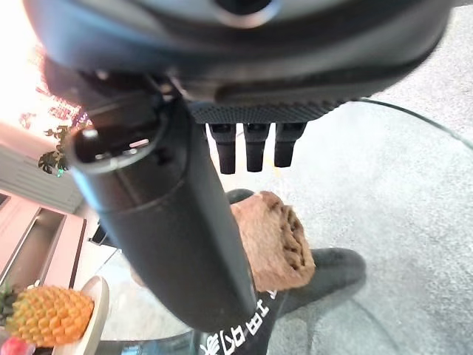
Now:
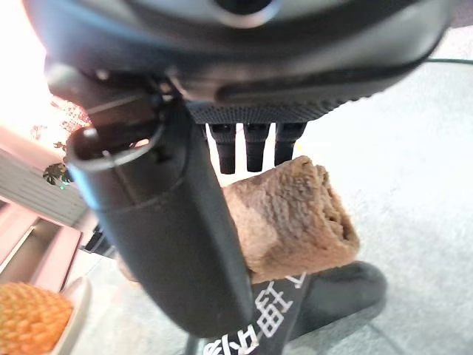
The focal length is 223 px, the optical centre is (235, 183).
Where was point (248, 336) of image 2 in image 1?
[238, 333]
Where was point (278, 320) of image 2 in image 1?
[262, 320]
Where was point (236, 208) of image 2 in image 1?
hidden
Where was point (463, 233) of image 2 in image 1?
[434, 219]
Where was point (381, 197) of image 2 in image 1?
[365, 184]
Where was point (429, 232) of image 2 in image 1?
[405, 218]
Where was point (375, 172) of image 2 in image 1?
[360, 160]
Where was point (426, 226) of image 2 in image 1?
[403, 213]
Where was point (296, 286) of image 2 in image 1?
[275, 295]
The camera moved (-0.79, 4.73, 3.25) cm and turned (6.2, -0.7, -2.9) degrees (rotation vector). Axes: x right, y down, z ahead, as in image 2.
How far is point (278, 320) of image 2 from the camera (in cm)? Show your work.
Same point in image 1: (262, 320)
Lens distortion: small
With the camera's turn undone = (262, 320) rotated by (-6.2, 0.7, 2.9) degrees = (259, 357)
Parallax in y = 357 - 320 = 37 px
Pixels from centre = 357 - 183 = 174 px
Depth = (focal length * move down - pixels from centre * move ahead) / parallax = (223 * 4.73 - 174 * 3.25) / 37 = (1054.79 - 565.5) / 37 = 489.29 / 37 = 13.2 cm
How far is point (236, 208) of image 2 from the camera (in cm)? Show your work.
Same point in image 1: hidden, so can't triangulate
Depth: about 14.5 cm
